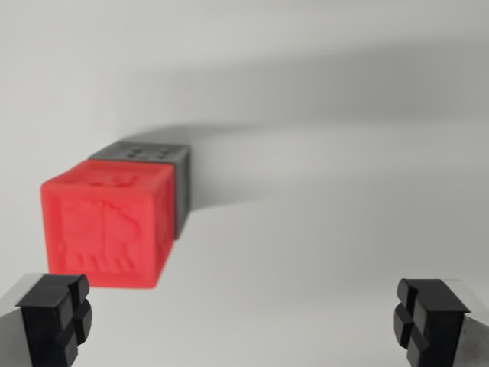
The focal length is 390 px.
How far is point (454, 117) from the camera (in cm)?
27.7
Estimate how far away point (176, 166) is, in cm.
24.0
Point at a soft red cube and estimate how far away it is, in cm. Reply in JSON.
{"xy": [109, 209], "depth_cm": 19.1}
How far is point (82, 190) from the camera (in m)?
0.19
